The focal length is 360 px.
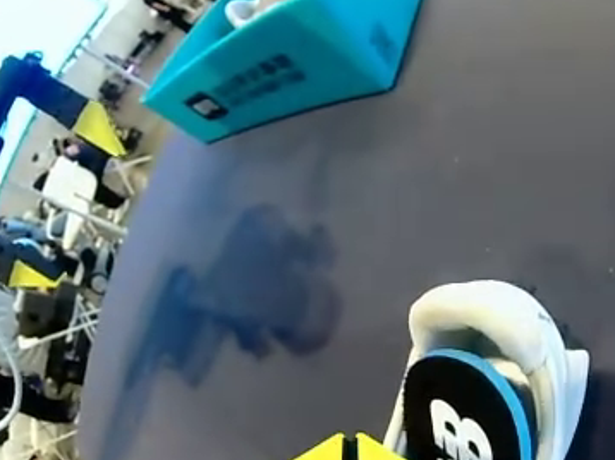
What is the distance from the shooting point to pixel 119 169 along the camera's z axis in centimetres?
337.3

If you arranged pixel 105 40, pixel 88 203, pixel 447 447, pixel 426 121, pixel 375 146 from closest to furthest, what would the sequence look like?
1. pixel 447 447
2. pixel 426 121
3. pixel 375 146
4. pixel 88 203
5. pixel 105 40

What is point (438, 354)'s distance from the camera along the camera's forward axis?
11.0 cm

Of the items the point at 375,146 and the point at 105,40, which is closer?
the point at 375,146

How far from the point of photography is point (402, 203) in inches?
11.22

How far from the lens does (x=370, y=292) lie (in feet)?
0.88

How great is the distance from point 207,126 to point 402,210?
14.87 inches

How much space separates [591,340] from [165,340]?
0.46 meters

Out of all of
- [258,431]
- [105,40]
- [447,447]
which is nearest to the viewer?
[447,447]

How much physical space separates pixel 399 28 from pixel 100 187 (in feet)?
11.84

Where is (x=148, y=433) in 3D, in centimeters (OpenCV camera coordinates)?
(-22.1, 25.4, 39.1)

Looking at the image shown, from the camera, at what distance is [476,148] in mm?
263

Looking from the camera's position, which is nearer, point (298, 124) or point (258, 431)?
point (258, 431)

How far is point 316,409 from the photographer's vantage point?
25.2 centimetres

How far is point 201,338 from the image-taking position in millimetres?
383

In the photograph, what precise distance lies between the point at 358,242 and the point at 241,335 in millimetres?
148

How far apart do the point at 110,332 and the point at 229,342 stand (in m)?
0.38

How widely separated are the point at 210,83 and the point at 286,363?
352 mm

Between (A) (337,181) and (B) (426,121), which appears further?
(A) (337,181)

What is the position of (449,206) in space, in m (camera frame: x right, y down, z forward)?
(0.105, -0.020, 0.257)

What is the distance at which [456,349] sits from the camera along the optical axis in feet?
0.36

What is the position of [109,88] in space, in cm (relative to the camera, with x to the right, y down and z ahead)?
(-346.9, -262.6, 532.0)

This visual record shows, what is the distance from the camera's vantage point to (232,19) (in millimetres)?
539
